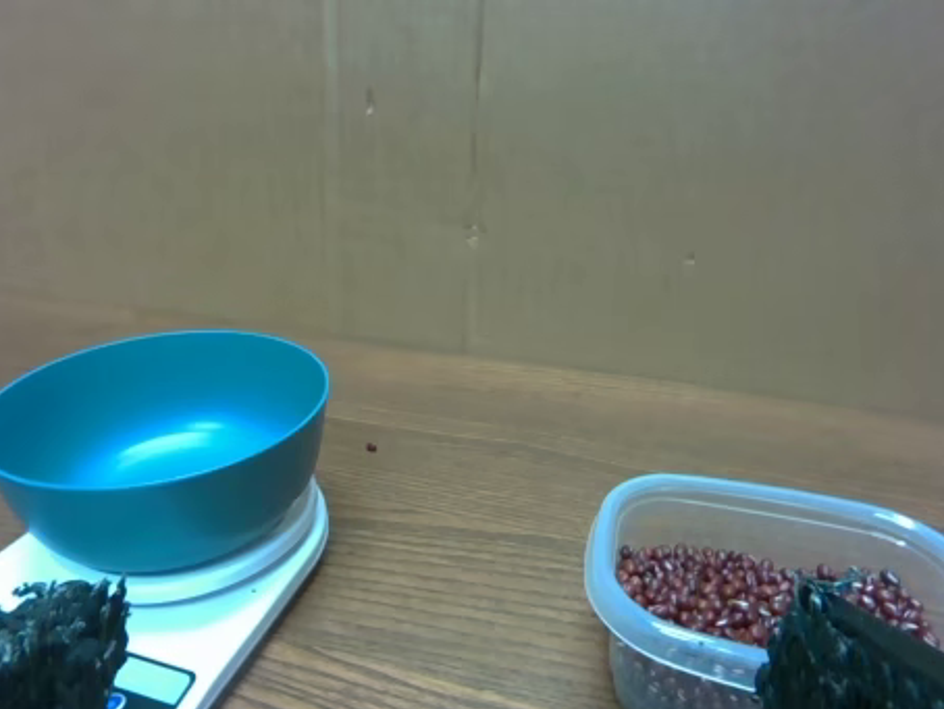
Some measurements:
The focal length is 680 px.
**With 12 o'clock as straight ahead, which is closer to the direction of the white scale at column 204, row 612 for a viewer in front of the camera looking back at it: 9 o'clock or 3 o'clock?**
3 o'clock

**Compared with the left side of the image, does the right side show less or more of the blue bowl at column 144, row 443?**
less

